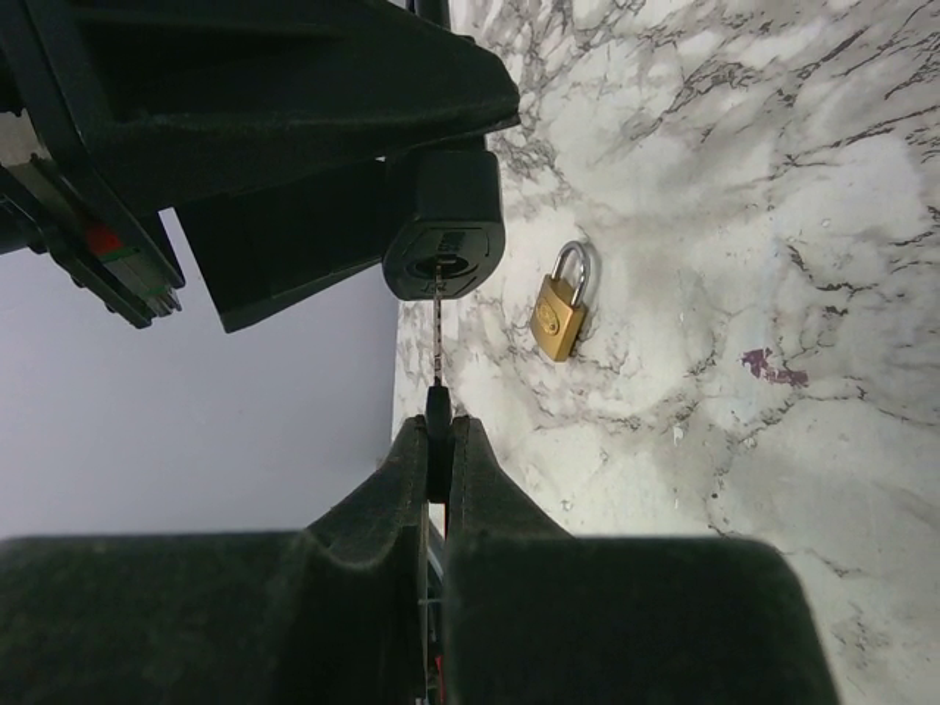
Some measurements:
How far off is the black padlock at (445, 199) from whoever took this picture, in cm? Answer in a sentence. Seen from the camera, the black padlock at (445, 199) lies at a depth of 12.0 centimetres.
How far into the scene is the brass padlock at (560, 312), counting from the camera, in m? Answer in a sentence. In this image, the depth of the brass padlock at (560, 312) is roughly 0.288 metres.
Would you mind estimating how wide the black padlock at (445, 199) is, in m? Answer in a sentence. The real-world width of the black padlock at (445, 199) is close to 0.025 metres.
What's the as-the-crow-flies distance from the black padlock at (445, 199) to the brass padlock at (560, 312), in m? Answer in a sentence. The estimated distance from the brass padlock at (560, 312) to the black padlock at (445, 199) is 0.175 metres.
